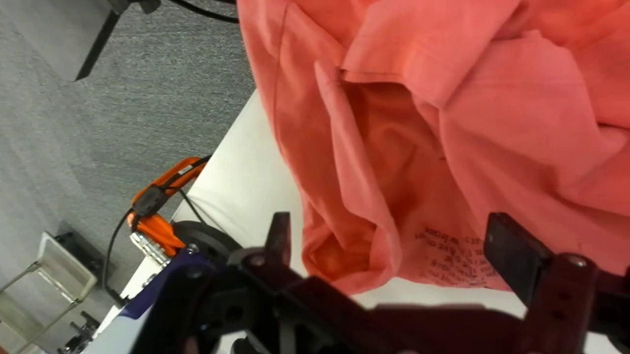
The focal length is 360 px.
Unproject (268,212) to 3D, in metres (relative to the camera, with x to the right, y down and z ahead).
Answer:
(-0.051, 0.036, 0.384)

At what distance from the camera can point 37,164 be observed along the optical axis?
2206 millimetres

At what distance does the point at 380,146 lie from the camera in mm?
260

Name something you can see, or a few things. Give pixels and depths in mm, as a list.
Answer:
- shirt (521, 108): 184 mm

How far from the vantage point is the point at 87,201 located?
219.3 cm

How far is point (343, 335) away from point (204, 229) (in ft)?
1.261

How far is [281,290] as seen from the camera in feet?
0.312

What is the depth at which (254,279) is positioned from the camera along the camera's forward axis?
107 millimetres

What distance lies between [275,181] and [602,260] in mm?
256

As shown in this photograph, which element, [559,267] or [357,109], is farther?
[357,109]

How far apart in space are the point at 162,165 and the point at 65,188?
38.39 inches

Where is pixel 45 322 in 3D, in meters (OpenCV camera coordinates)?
(-2.247, 1.199, 2.990)

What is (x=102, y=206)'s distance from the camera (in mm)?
2147

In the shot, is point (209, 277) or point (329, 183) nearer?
point (209, 277)

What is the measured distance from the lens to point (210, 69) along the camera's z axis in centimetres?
128.2

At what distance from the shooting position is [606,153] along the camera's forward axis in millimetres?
184

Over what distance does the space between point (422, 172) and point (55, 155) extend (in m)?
2.386

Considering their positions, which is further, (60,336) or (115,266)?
(60,336)
